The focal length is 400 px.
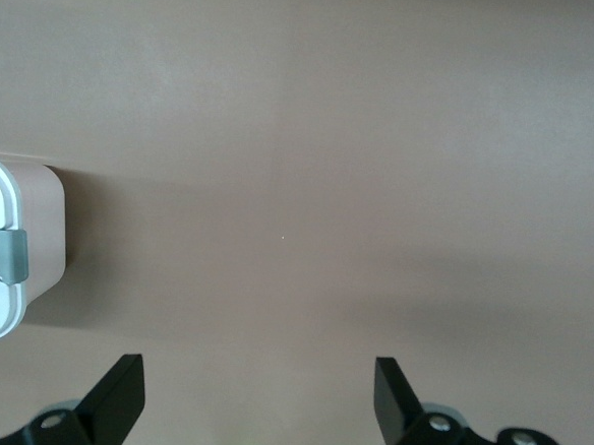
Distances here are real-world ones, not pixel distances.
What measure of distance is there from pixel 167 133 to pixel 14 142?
0.232 meters

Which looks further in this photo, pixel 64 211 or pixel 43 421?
pixel 64 211

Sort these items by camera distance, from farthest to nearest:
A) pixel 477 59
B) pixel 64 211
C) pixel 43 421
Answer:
pixel 64 211 > pixel 477 59 > pixel 43 421

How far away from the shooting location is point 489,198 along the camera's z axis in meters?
0.578

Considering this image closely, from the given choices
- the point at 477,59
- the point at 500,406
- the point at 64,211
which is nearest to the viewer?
the point at 477,59

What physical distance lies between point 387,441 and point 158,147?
523 mm

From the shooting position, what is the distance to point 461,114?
0.556 meters

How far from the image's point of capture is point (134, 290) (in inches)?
24.23

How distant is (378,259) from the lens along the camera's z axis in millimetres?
599

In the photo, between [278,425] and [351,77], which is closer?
[351,77]

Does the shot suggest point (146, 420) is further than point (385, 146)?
Yes

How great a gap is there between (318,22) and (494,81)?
0.841 feet

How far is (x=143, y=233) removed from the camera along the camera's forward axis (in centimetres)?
59.7

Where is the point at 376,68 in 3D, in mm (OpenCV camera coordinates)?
(110, -213, 546)

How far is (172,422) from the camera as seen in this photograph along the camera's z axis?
660 mm

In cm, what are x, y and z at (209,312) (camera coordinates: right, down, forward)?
(-14.0, 14.3, 62.0)

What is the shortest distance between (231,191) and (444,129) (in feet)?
1.048

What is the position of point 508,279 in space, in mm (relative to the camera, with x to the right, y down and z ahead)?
(321, 87, 601)

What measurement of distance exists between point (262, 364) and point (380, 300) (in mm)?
217

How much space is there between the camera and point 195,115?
562mm

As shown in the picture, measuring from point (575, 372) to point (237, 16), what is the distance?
2.444 ft

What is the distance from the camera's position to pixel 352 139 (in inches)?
22.25

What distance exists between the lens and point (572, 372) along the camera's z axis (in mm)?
628
